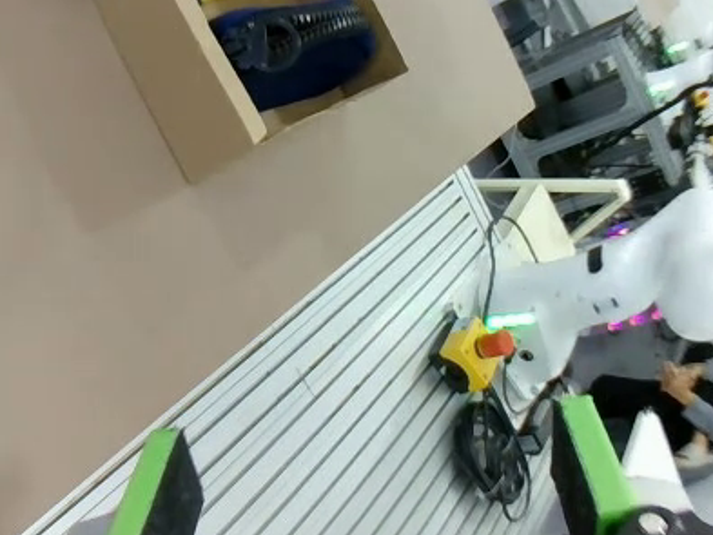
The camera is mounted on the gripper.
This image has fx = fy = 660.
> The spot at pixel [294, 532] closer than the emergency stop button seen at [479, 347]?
Yes
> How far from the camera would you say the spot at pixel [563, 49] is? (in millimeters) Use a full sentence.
The z-distance from the camera to the spot at pixel [563, 49] is 2511mm.
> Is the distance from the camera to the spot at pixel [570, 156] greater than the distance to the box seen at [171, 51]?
Yes
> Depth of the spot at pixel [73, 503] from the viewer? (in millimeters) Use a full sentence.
The distance from the camera to the spot at pixel [73, 503] comes out to 502mm.
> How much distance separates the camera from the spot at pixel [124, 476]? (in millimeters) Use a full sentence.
In this image, the depth of the spot at pixel [124, 476] is roughly 550mm.
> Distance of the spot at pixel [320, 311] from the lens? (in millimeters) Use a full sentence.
The estimated depth of the spot at pixel [320, 311] from the camera is 775mm.
